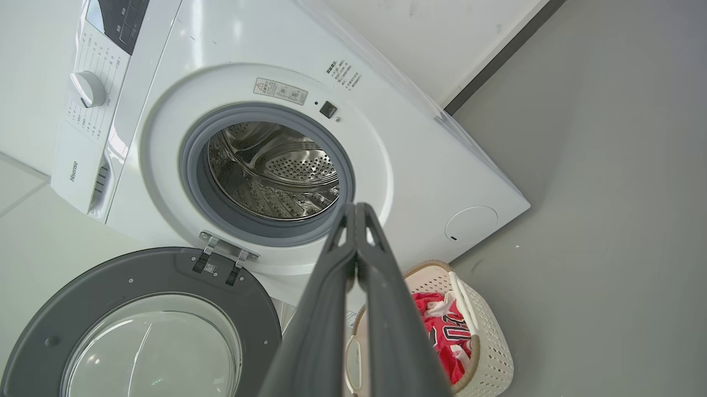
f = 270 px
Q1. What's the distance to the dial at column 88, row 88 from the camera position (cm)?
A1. 41 centimeters

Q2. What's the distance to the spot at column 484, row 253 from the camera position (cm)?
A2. 64 centimeters

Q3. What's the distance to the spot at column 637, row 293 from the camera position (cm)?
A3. 38 centimeters

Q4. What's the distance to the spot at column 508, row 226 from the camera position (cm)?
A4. 62 centimeters

